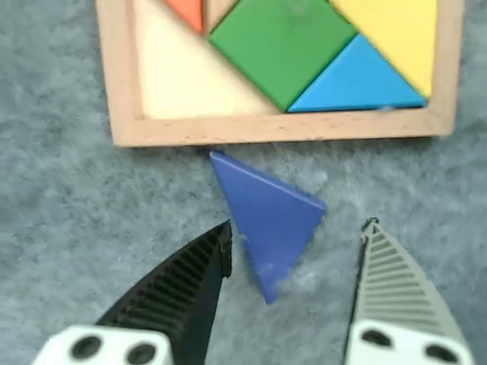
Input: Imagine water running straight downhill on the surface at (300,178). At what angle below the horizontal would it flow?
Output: approximately 0 degrees
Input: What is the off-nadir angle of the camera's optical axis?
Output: approximately 12 degrees
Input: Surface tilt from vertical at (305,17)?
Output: approximately 89 degrees
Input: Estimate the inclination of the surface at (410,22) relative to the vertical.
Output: approximately 88 degrees
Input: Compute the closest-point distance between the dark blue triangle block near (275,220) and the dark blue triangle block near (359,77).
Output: approximately 24mm
